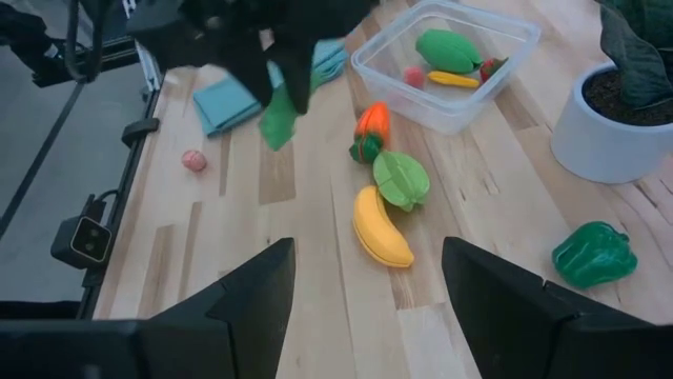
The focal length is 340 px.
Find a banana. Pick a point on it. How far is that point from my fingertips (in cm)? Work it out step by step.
Where the fingertips would meet: at (371, 249), depth ≈ 10.9 cm
Banana: at (382, 240), depth ≈ 31.9 cm
Ahead = object depth − fingertip depth = 31.9 − 10.9 = 21.0 cm
Right of the fingertips ≈ 3.0 cm
Down from the fingertips ≈ 2.7 cm
Distance = √(ahead² + right² + down²) = √(21.0² + 3.0² + 2.7²) = 21.4 cm
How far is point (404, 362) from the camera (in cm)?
28.3
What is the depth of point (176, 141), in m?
0.50
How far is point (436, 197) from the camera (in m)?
0.37
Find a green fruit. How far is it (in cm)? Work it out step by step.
Location: (445, 47)
Edges: (415, 45), (479, 57)
Apparent size = √((479 − 415)² + (57 − 45)²) = 65 px
Physical size ≈ 8.7 cm
Distance = focal length × physical size ÷ apparent size = 340 × 8.7 ÷ 65 = 45.5 cm
